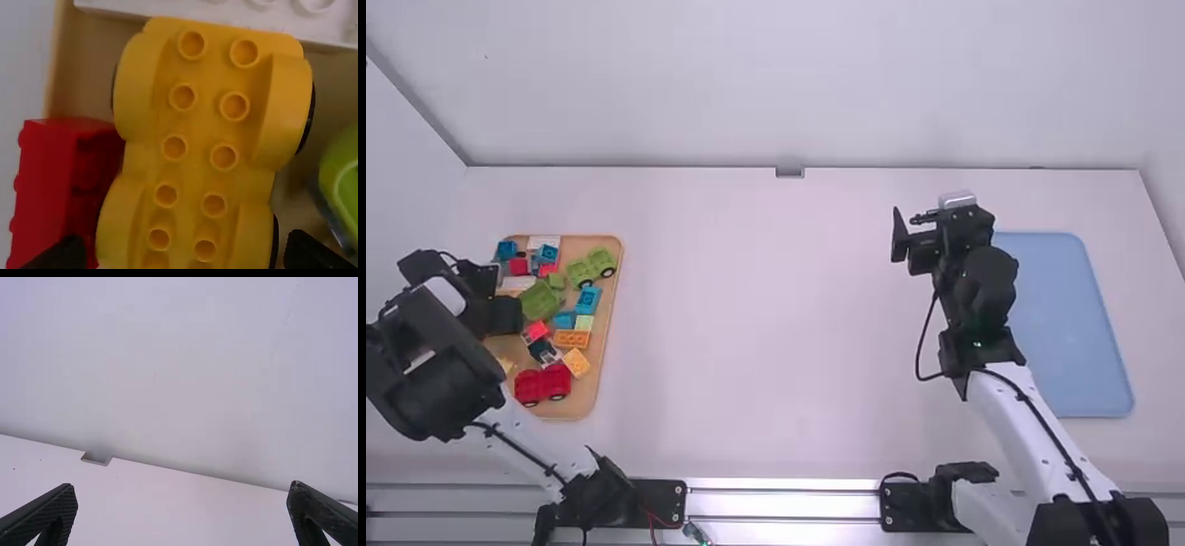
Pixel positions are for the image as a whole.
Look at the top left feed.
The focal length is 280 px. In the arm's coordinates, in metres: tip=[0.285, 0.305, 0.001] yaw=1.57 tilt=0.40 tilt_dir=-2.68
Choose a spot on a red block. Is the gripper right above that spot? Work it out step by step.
Red block: pixel (42, 194)
Where the gripper would land: (185, 247)
Gap right in the picture ~ -0.047 m
Gap up in the picture ~ 0.019 m
Picture right, in the arm's axes = (cos(yaw), sin(yaw)) = (cos(1.57), sin(1.57)) = (0.001, 1.000)
Picture up, in the arm's axes = (-sin(yaw), cos(yaw)) = (-1.000, 0.001)
Move = gap right * picture right + gap up * picture up = -0.047 * (0.001, 1.000) + 0.019 * (-1.000, 0.001) = (-0.019, -0.047) m
New position = tip + move = (0.285, 0.305) + (-0.019, -0.047) = (0.266, 0.258) m
Distance to move = sqrt((-0.019)**2 + (-0.047)**2) = 0.051 m
Lined up (within 0.02 m)? 0.051 >= 0.02, so no
